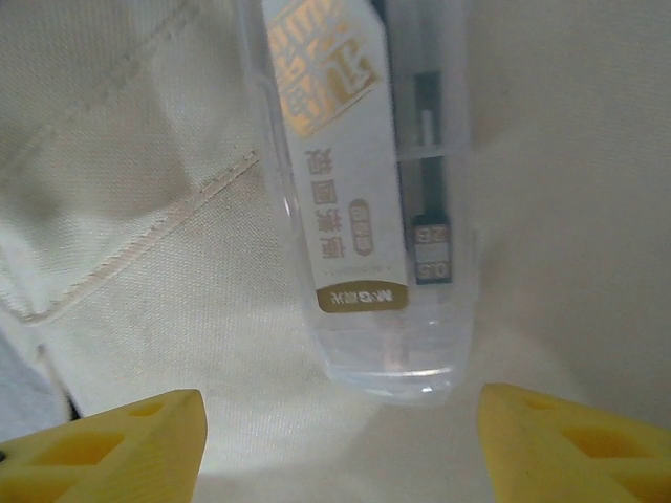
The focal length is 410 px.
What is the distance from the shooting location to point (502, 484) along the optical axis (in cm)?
8.2

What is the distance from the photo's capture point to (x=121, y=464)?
6.1cm

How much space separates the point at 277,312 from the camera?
0.127m

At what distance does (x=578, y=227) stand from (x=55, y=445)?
0.121 m

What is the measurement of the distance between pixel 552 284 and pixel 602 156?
0.114 ft

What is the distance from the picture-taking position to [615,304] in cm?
10.8

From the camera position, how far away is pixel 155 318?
0.134 metres

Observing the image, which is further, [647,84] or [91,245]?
[91,245]

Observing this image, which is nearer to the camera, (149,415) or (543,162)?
(149,415)

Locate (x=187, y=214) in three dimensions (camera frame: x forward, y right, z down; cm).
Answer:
(11.9, -4.4, -1.1)

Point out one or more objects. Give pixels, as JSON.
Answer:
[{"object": "clear plastic box", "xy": [367, 210]}]

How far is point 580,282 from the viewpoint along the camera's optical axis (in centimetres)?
10.8

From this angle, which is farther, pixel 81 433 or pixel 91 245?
pixel 91 245

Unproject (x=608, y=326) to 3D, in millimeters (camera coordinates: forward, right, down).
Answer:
(111, 74, 20)

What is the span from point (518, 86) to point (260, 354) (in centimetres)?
10.7

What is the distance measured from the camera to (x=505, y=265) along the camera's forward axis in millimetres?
113

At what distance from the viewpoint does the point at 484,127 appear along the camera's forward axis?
0.340 ft

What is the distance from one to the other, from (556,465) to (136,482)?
0.066 meters
